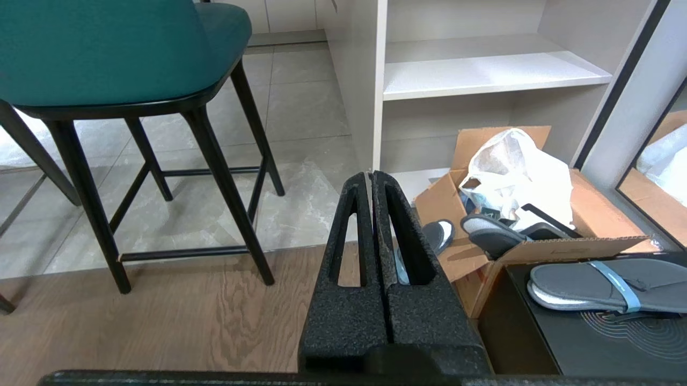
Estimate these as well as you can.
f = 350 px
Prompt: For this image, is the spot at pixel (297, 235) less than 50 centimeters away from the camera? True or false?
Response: False

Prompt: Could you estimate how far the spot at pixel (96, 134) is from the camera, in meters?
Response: 1.542

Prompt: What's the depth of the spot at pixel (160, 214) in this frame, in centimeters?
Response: 114.0

